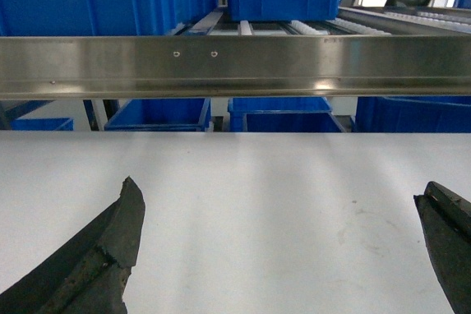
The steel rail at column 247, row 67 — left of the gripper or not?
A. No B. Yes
B
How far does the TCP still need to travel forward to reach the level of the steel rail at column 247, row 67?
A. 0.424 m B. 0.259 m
A
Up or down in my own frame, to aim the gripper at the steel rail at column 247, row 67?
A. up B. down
B
